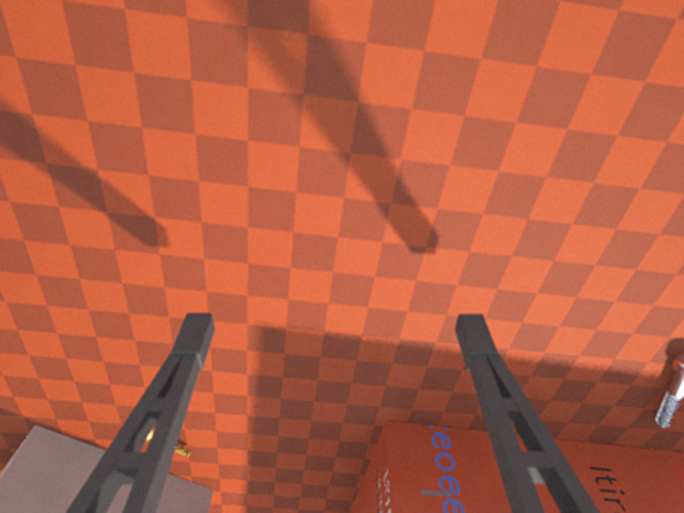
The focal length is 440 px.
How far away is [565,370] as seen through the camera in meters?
0.158

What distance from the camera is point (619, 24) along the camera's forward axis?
0.093 meters

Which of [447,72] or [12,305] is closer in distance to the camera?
[447,72]

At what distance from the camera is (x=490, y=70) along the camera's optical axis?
0.324 ft

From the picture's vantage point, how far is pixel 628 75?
0.326 feet

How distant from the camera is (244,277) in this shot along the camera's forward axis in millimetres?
134

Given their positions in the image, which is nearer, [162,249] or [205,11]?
[205,11]

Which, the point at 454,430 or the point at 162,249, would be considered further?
the point at 454,430

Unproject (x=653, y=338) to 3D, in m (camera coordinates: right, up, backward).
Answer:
(0.104, -0.027, -0.149)

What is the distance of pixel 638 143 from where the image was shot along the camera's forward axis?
10.9 cm

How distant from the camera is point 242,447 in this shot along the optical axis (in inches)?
7.45

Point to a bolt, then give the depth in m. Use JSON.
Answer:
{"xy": [672, 394], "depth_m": 0.158}

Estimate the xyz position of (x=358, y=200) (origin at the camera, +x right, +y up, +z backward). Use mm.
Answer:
(4, 15, -118)

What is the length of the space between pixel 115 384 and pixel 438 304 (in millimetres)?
121

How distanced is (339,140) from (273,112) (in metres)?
0.017

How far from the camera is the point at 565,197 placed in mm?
117

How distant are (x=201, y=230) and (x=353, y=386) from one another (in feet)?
0.266

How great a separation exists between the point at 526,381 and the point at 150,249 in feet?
0.445
